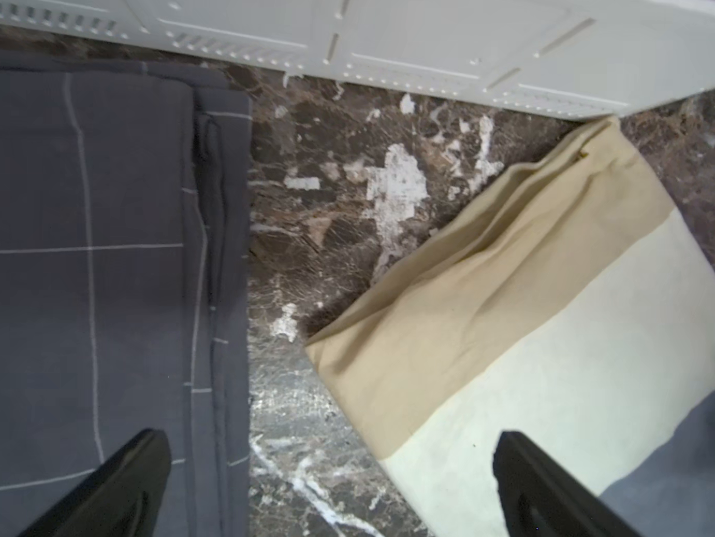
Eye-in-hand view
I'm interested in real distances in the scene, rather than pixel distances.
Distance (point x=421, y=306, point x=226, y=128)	12.4 cm
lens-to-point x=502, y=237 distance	18.9 cm
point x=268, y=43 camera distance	14.5 cm
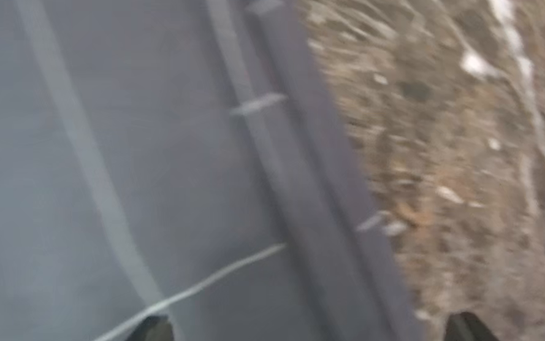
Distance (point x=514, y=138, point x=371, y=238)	5.4 cm
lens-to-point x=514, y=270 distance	13.0 cm
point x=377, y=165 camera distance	12.8 cm
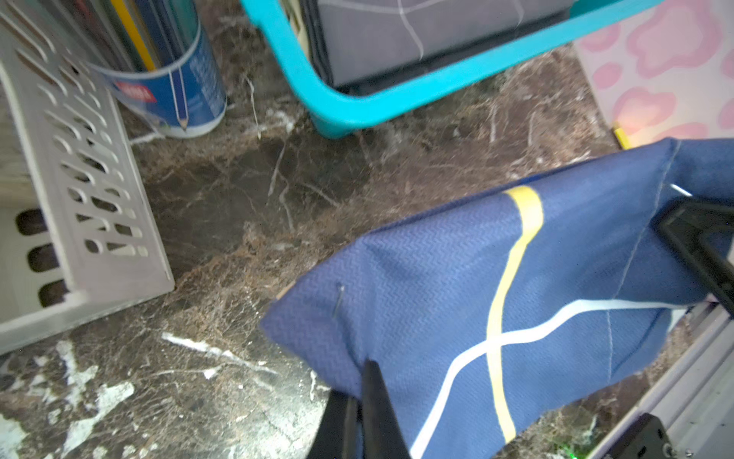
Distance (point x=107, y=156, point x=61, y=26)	7.9 cm
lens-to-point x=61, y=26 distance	10.6 cm
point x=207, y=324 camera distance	19.2 cm
